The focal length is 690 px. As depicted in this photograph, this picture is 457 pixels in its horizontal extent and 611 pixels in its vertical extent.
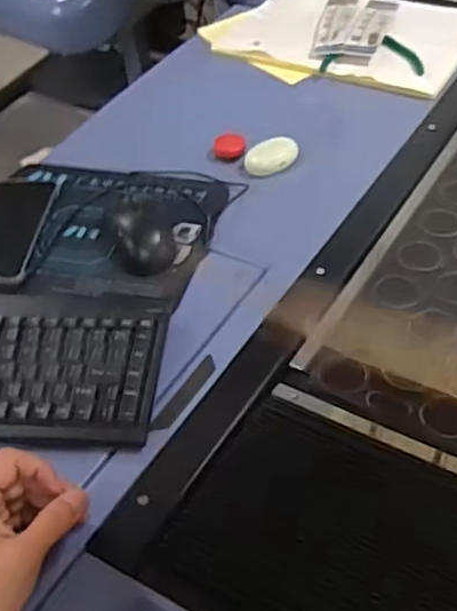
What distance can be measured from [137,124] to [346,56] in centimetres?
28.1

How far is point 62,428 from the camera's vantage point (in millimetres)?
520

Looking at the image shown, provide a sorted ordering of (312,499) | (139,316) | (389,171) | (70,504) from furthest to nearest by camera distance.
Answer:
(389,171)
(139,316)
(312,499)
(70,504)

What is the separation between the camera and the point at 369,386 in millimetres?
555

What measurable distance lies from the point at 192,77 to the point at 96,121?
146mm

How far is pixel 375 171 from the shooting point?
2.525 feet

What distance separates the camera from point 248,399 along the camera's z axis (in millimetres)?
550

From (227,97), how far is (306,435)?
20.72 inches

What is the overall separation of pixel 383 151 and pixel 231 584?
52.2cm

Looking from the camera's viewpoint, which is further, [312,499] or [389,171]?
[389,171]

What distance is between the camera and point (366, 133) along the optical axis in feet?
2.699

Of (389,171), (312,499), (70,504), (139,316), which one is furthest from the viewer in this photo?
(389,171)

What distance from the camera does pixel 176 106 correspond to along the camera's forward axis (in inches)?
35.18

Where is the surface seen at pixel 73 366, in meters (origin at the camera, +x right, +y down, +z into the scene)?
(-0.125, 0.051, 0.559)

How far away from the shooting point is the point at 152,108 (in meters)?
0.894

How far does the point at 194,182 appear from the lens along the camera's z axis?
2.568 ft

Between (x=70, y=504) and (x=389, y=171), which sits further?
(x=389, y=171)

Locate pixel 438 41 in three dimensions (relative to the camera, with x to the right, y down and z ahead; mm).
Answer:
(279, -345, 962)

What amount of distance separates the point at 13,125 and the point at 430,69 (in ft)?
2.776

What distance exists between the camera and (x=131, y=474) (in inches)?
19.87

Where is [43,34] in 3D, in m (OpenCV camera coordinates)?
(-0.431, -0.622, 1.696)

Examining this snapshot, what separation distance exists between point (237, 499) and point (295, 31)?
2.314ft

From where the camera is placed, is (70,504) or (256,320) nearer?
(70,504)
